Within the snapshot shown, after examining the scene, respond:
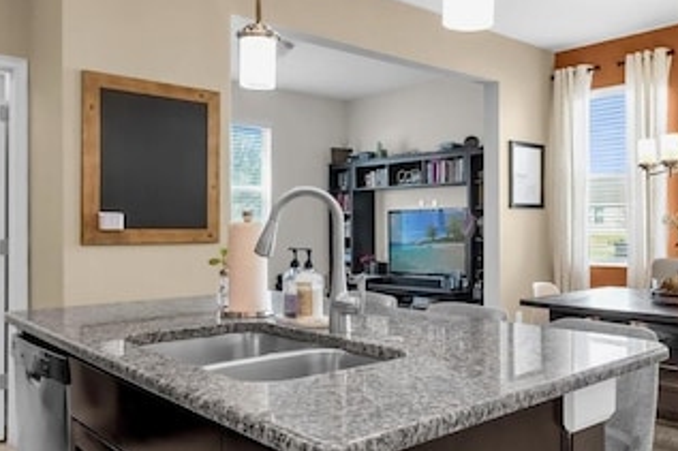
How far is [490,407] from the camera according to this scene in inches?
40.4

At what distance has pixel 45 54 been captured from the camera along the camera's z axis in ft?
12.1

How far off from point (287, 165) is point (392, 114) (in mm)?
1322

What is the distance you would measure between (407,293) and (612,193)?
243cm

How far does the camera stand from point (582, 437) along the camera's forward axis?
4.24ft

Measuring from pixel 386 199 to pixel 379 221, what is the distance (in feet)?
0.86

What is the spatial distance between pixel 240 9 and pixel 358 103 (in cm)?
424

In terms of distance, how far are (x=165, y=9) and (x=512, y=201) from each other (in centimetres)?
317

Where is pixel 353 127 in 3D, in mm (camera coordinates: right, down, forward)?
(221, -1191, 8254)

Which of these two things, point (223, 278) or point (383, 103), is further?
point (383, 103)

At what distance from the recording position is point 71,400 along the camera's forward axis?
1.84 meters

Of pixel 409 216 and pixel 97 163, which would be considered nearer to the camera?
pixel 97 163

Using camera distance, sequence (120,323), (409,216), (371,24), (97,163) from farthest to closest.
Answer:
1. (409,216)
2. (371,24)
3. (97,163)
4. (120,323)

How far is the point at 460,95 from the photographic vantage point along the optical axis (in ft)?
22.7

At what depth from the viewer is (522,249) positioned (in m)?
5.73

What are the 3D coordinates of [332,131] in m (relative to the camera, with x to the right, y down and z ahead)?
(-0.03, -1.13, 8.19)

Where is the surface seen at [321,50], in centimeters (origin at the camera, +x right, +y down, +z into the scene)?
(-12, -156, 611)

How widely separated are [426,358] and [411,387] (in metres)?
0.27

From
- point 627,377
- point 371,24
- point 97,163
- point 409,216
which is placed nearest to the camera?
point 627,377

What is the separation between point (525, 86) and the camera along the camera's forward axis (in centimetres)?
577

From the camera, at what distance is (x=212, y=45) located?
12.8 ft

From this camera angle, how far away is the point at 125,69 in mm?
3623
